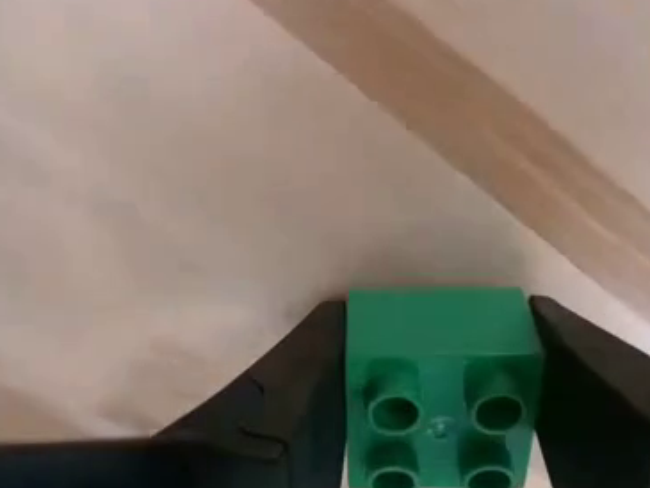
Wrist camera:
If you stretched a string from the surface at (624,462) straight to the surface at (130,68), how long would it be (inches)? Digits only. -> 3.6
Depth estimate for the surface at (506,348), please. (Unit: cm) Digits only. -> 8.9
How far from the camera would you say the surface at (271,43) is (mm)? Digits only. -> 95
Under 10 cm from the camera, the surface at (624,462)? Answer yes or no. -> yes
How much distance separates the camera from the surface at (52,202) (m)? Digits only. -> 0.111
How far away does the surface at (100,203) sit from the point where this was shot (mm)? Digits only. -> 110
